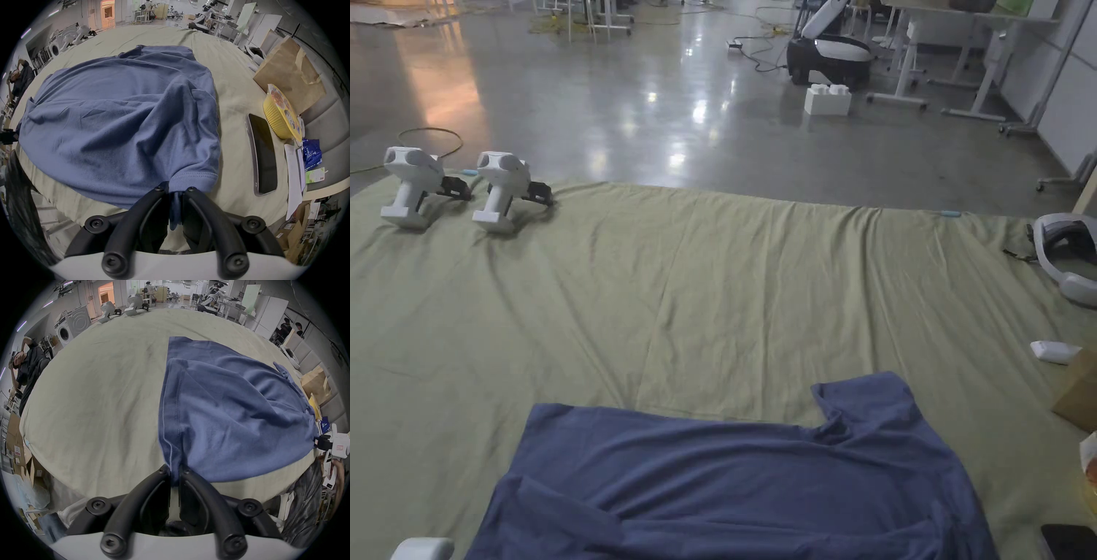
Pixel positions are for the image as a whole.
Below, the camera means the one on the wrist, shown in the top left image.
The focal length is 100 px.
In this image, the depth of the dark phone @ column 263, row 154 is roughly 15 centimeters.
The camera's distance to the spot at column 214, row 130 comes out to 14 centimeters.
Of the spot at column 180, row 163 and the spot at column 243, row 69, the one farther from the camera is the spot at column 243, row 69.
